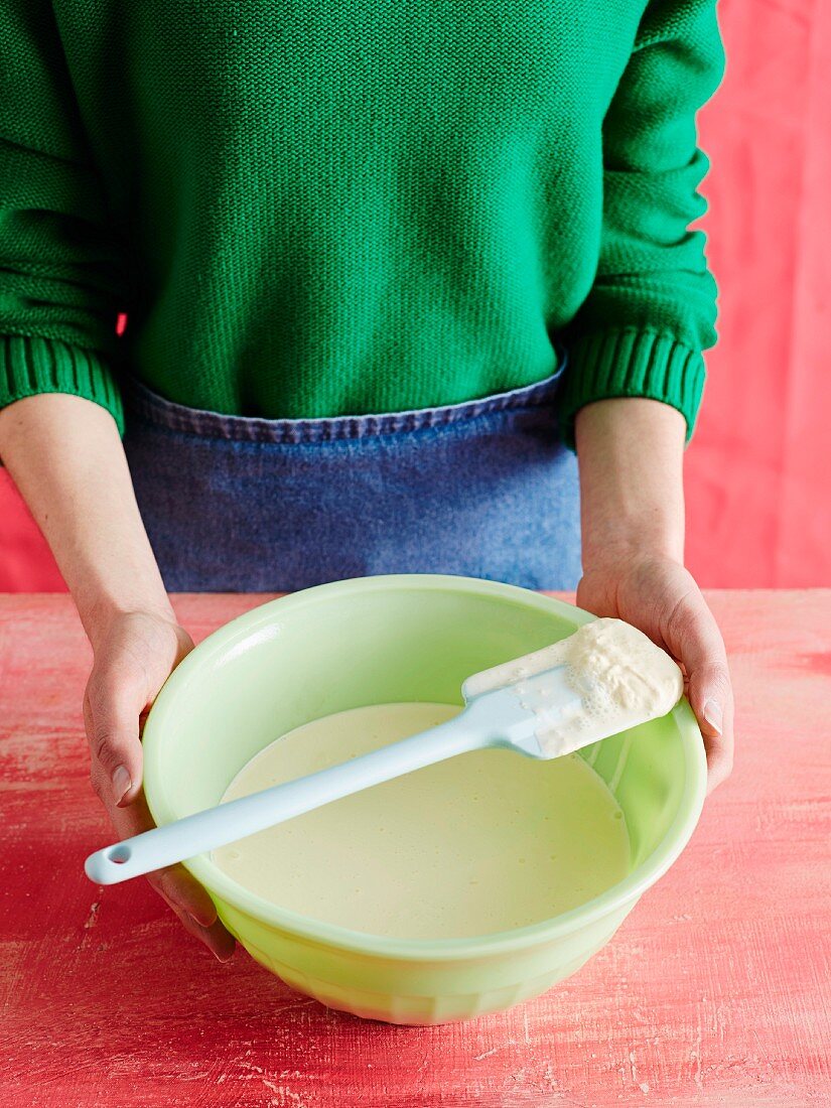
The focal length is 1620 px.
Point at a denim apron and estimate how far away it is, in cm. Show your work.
Pixel: (357, 494)
Edges: (137, 494), (576, 494)
Size in the image = 576 - 137 = 439 px
Physical size ≈ 31.1 cm
Distance from the camera = focal length · physical size / size in the image = 1620 · 31.1 / 439 = 114.8 cm
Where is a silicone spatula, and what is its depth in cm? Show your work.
Pixel: (377, 767)
Edges: (85, 868), (665, 656)
Size in the image = √((665 - 85)² + (868 - 656)²) = 618 px
Physical size ≈ 29.4 cm
Distance from the camera = focal length · physical size / size in the image = 1620 · 29.4 / 618 = 77.1 cm
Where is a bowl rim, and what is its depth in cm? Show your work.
Pixel: (387, 942)
Edges: (147, 716), (679, 853)
Size in the image = √((679 - 147)² + (853 - 716)²) = 549 px
Physical size ≈ 24.6 cm
Distance from the camera = focal length · physical size / size in the image = 1620 · 24.6 / 549 = 72.6 cm
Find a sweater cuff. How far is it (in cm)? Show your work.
Pixel: (631, 374)
Edges: (565, 378), (704, 369)
Size in the image = √((704 - 565)² + (378 - 369)²) = 139 px
Physical size ≈ 9.1 cm
Distance from the camera = focal length · physical size / size in the image = 1620 · 9.1 / 139 = 106.1 cm
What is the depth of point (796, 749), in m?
0.941
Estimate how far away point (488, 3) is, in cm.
93.7
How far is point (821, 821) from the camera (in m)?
0.893
